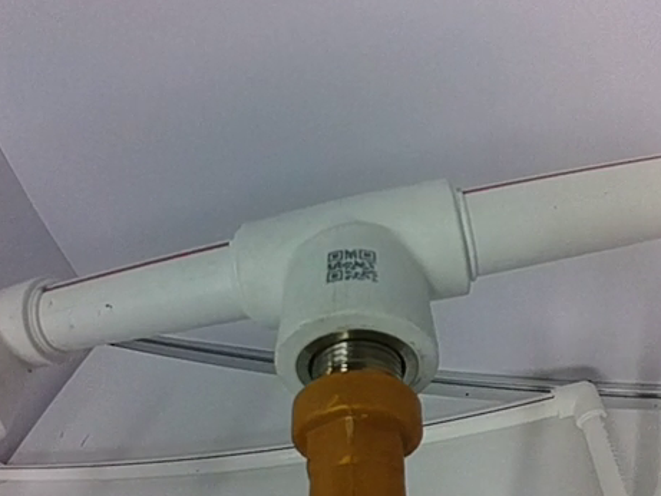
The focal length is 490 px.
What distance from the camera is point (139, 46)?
0.48 meters

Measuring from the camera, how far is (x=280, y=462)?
54.1cm

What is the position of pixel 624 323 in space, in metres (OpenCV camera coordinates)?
(0.305, 0.075, 0.447)

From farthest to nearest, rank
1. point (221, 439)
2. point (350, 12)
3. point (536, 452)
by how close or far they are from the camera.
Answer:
point (221, 439) > point (536, 452) > point (350, 12)

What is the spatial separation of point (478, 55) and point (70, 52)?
0.47 meters

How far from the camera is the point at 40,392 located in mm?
769

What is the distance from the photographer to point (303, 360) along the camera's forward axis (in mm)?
115

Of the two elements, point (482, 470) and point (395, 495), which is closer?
point (395, 495)

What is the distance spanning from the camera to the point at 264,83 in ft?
1.48

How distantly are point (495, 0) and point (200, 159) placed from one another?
0.36m

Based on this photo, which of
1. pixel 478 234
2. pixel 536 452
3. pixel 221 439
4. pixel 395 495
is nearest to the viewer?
pixel 395 495

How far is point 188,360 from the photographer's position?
2.480 ft

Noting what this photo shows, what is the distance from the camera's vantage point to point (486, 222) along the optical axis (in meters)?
0.13

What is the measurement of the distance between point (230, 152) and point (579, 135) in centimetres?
35.0

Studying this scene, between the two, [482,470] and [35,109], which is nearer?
[482,470]

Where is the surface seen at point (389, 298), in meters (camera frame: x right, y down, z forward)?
(0.014, 0.012, 0.115)

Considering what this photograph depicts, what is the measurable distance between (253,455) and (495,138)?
0.45 m

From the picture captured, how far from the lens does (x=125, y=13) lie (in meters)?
0.46

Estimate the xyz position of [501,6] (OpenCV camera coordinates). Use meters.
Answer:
(0.123, -0.182, 0.323)

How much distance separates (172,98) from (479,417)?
1.604 feet

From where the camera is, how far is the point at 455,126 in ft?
1.32

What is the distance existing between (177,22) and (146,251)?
374mm
